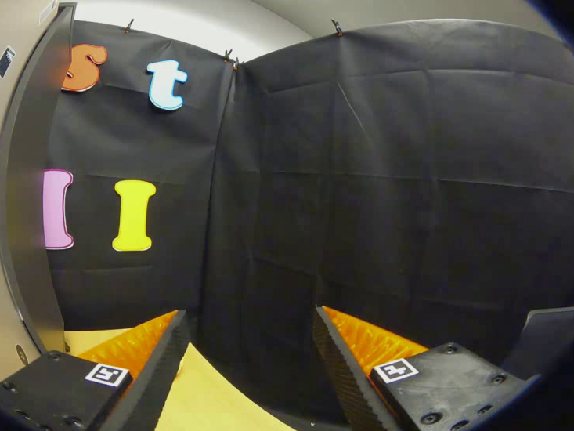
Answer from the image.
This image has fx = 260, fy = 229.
<question>What's the range from the camera to the surface at <88, 259>, in mm?</question>
<answer>705</answer>
<question>What's the 3D distance the surface at <315, 14> to the surface at <88, 259>, in mm?</question>
<answer>2669</answer>
<question>Estimate how far the surface at <164, 175> lies from the surface at <217, 197> in the physical scene. Give it in mm.</question>
<answer>267</answer>
<question>Checking: how far is the surface at <299, 284> from my camera right now, in mm?</question>
<answer>829</answer>
<question>Measure the straight-line distance from the surface at <390, 214> to the surface at <306, 187>. Give it in mm.</question>
<answer>294</answer>
<question>Is it more than 400mm from the camera to the surface at <164, 175>? True or false?</question>
<answer>True</answer>
